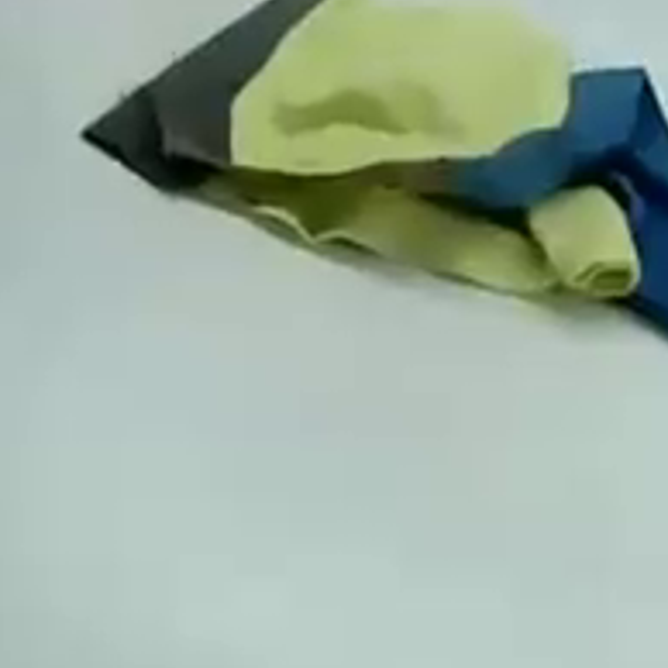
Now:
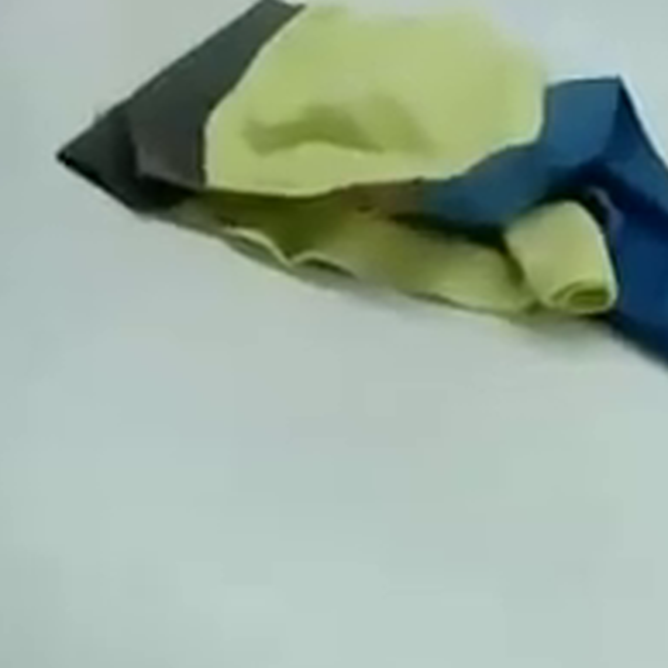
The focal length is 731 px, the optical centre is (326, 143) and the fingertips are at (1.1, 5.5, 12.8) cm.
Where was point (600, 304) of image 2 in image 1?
[622, 287]
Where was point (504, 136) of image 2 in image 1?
[530, 120]
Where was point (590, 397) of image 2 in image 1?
[610, 381]
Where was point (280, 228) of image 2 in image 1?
[305, 207]
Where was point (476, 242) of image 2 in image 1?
[500, 224]
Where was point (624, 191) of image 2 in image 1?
[647, 178]
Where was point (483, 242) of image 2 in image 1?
[507, 224]
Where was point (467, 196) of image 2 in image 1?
[492, 177]
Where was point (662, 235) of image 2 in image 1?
out of view
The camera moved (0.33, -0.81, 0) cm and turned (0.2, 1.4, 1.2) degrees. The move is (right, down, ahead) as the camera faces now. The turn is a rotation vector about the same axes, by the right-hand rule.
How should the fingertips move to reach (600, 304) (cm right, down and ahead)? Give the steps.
Same point in image 1: (622, 287)
Lens distortion: large, but it mostly cancels out here
Corrected for the turn = (622, 287) rotated by (-0.2, -1.4, -1.2) degrees = (605, 282)
Disparity in y = 282 - 304 = -22 px
Pixels from centre = 282 - 143 = 139 px
Depth = (focal length * move down - pixels from centre * move ahead) / disparity = (731 * (-0.81) - 139 * 0) / (-22) = (-592.11 - 0) / (-22) = -592.11 / (-22) = 26.9 cm
Right of the camera ≈ 10.8 cm
Down from the camera ≈ 6.3 cm
From the fingertips = (right, down, depth) - fingertips = (10.8, 6.3, 26.9) - (1.1, 5.5, 12.8) = (9.7, 0.8, 14.1) cm
Is that point where the fingertips would close? no
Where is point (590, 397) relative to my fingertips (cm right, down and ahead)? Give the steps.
Same point in image 1: (610, 381)
Lens distortion: too large to triangulate
Depth ≈ 25.0 cm
Right of the camera ≈ 9.9 cm
Down from the camera ≈ 9.5 cm
From the fingertips = (right, down, depth) - fingertips = (9.9, 9.5, 25.0) - (1.1, 5.5, 12.8) = (8.8, 4.0, 12.2) cm
Is that point where the fingertips would close? no
